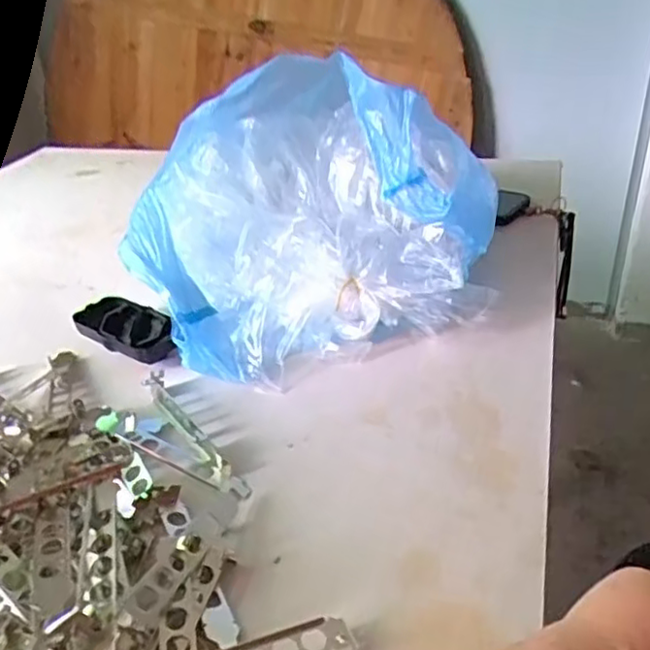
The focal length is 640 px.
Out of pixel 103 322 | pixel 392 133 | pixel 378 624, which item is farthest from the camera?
pixel 103 322

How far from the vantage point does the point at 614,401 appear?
4.959ft

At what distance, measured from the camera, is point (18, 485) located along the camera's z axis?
0.40 m

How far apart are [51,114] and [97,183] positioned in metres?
0.89

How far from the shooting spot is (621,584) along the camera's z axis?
0.28 meters

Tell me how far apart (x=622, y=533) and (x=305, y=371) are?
3.088ft

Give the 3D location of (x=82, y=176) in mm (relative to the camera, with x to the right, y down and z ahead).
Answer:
(-368, -227, 974)

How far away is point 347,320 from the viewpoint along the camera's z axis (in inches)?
21.48

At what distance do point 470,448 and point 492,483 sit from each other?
1.37 inches

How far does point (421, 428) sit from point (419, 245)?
0.15 metres

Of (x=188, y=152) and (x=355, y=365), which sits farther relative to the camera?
(x=188, y=152)

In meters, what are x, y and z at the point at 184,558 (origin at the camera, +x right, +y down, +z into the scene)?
(-0.080, 0.133, 0.364)

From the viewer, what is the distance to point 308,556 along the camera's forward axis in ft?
1.26

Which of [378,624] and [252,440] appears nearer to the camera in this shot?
[378,624]

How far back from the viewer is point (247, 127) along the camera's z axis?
64.2 cm

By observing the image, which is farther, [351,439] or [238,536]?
[351,439]

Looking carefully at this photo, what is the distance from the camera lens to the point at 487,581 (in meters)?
0.36

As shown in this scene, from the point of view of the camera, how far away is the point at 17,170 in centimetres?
101.7

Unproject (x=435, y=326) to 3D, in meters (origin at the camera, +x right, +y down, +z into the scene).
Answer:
(0.093, 0.001, 0.539)

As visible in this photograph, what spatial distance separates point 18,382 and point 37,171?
0.58m

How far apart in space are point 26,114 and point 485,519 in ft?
5.50

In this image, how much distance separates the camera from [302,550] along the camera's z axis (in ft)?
1.28

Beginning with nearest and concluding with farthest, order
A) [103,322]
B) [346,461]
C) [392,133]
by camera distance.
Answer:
[346,461] → [392,133] → [103,322]
